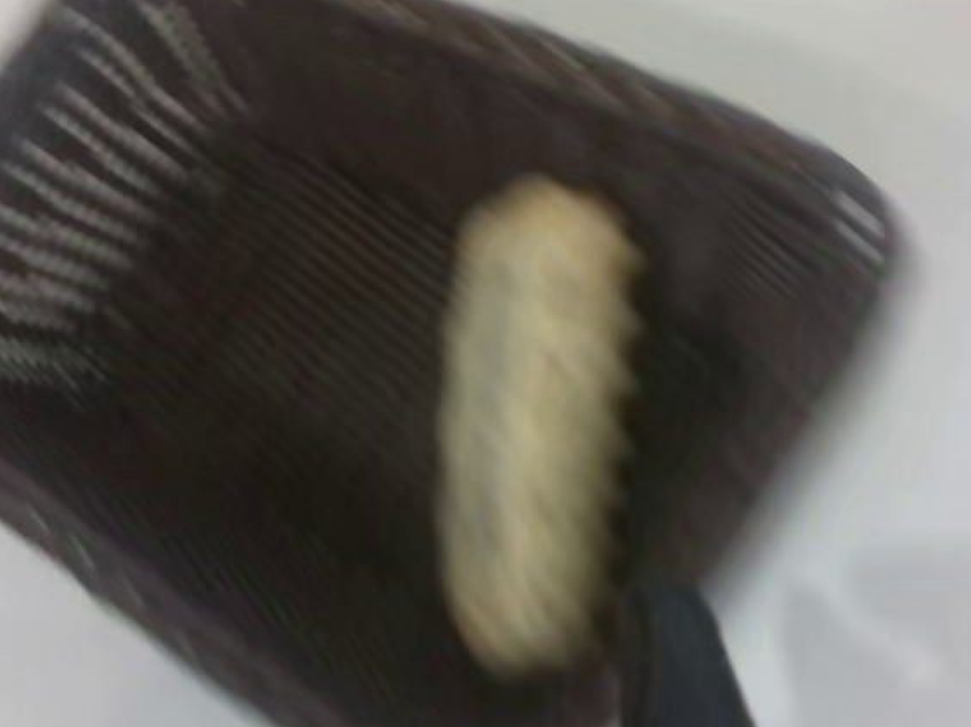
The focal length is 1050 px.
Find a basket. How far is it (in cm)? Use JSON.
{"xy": [234, 404], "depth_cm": 40.7}
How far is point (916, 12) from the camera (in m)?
0.362
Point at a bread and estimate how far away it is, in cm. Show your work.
Pixel: (537, 419)
Edges: (510, 675), (552, 181)
Size in the image = √((552 − 510)² + (675 − 181)²) = 496 px
Real size ≈ 15.0 cm
Distance from the camera = focal length × real size / size in the image = 1050 × 15.0 / 496 = 31.8 cm
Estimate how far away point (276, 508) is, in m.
0.388
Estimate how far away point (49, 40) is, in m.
0.357
